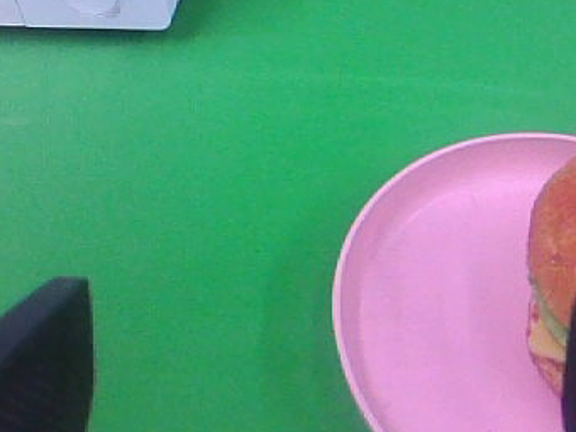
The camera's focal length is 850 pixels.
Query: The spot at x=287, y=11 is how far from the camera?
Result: Estimated at 55.9 cm.
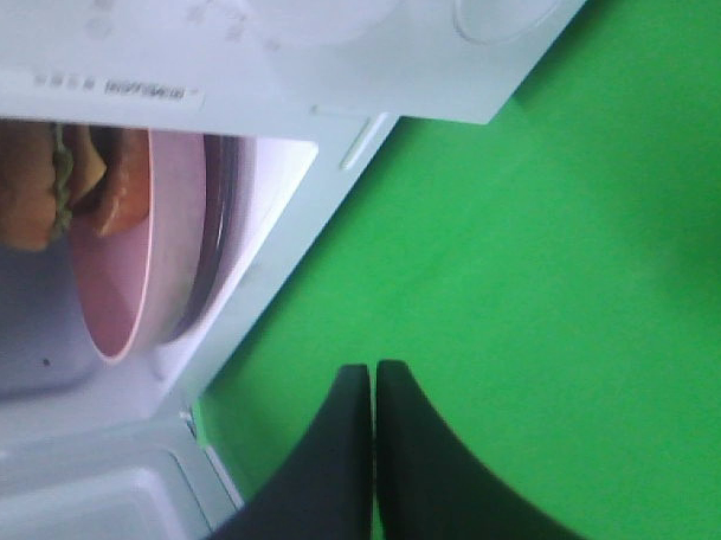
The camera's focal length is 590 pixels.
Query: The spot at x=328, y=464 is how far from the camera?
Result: Estimated at 7.9 cm.
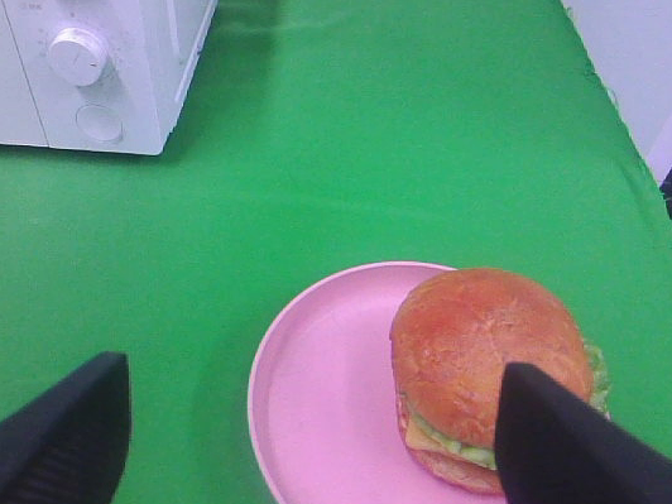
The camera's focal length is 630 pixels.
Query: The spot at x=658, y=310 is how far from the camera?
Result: Estimated at 47.0 cm.
